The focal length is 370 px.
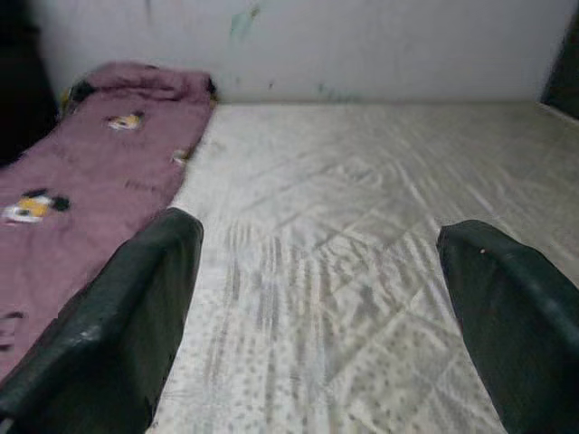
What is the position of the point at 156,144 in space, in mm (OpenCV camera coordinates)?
(-360, -187, 991)

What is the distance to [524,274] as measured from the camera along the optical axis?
0.070 m

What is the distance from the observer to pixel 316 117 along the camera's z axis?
1.249m

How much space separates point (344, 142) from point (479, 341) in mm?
1032

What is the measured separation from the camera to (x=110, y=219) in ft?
2.340

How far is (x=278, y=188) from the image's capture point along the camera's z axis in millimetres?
863

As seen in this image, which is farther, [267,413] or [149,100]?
[149,100]

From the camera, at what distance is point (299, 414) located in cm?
43.5

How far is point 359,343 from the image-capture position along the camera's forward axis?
516 millimetres

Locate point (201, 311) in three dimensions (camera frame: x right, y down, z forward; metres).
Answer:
(-0.135, 0.149, 0.561)

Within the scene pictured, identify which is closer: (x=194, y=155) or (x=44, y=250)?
(x=44, y=250)

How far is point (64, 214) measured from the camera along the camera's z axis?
74.0 cm

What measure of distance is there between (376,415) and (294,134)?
2.790ft

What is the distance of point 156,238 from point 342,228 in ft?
2.210

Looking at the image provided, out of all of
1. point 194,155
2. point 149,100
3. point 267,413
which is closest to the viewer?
point 267,413

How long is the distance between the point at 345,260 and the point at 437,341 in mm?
201

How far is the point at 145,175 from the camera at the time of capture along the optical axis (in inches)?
33.59

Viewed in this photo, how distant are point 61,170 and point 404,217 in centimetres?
80.5

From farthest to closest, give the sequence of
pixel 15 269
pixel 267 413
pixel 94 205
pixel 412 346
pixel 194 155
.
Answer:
pixel 194 155
pixel 94 205
pixel 15 269
pixel 412 346
pixel 267 413

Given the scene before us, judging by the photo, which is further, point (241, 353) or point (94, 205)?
point (94, 205)

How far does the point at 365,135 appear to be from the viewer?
1.128 m

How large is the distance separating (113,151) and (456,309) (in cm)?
102.1

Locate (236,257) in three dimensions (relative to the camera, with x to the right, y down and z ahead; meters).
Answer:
(-0.095, 0.079, 0.664)
